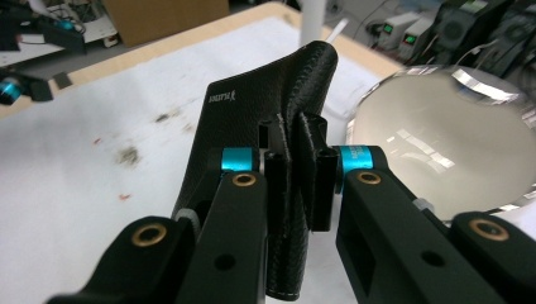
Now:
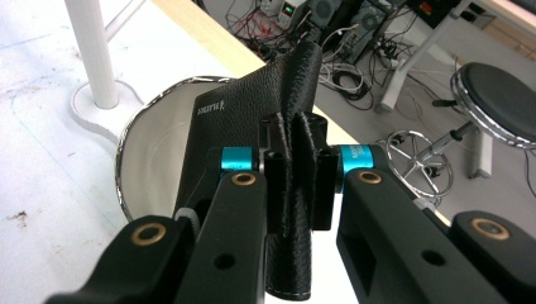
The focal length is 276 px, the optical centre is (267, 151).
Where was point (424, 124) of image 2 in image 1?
out of view
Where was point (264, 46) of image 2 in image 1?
hidden
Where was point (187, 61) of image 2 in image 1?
[354, 80]
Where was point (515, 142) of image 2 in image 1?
out of view
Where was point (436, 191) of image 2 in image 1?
out of view
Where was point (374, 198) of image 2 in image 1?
on the gripper
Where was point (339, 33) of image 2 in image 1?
[474, 52]
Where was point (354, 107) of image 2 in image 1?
hidden
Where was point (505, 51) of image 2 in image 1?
out of view
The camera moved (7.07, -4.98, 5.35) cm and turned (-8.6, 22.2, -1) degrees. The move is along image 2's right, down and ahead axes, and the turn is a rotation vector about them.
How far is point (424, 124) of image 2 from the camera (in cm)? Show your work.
In image 1: out of view, so can't triangulate
Depth ≈ 151.4 cm
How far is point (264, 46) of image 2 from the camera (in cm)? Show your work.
In image 1: hidden, so can't triangulate
Depth ≈ 146.5 cm
